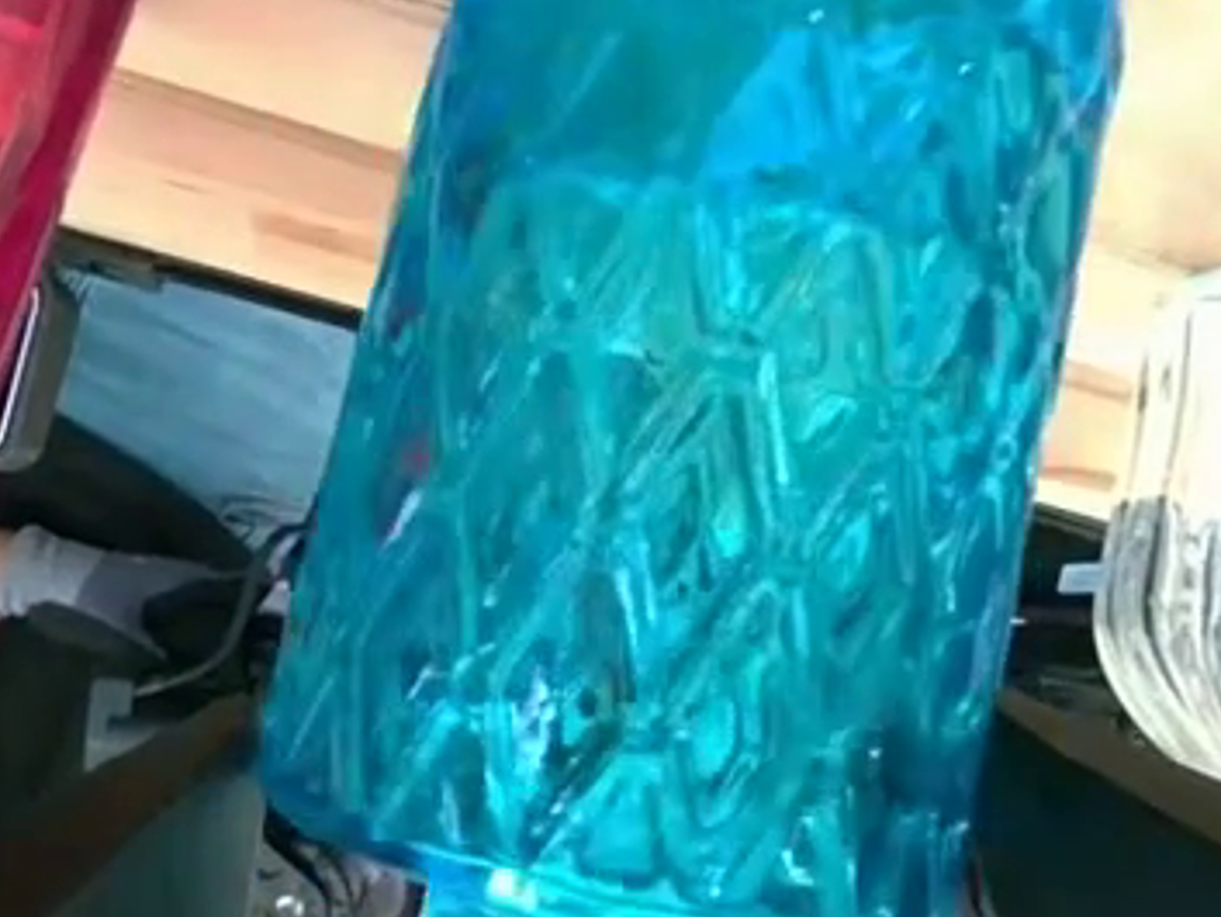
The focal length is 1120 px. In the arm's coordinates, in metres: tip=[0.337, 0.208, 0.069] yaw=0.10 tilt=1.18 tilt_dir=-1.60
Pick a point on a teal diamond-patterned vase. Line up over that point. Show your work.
Teal diamond-patterned vase: pixel (658, 600)
Where the gripper would land: (819, 48)
Error right in the image ≈ -0.003 m
Error up in the image ≈ 0.027 m, ignoring height (the point only appears below the landing spot because of the viewpoint)
Image right, in the arm's axes = (cos(yaw), sin(yaw)) = (cos(0.10), sin(0.10)) = (0.995, 0.100)
Image up, in the arm's axes = (-sin(yaw), cos(yaw)) = (-0.100, 0.995)
Move = error right × image right + error up × image up = -0.003 × (0.995, 0.100) + 0.027 × (-0.100, 0.995) = (-0.006, 0.027) m
New position = tip + move = (0.337, 0.208) + (-0.006, 0.027) = (0.331, 0.235) m
Length of the move = √((-0.006)² + 0.027²) = 0.028 m
Lined up before the move (within 0.02 m)? 0.028 ≥ 0.02, so no
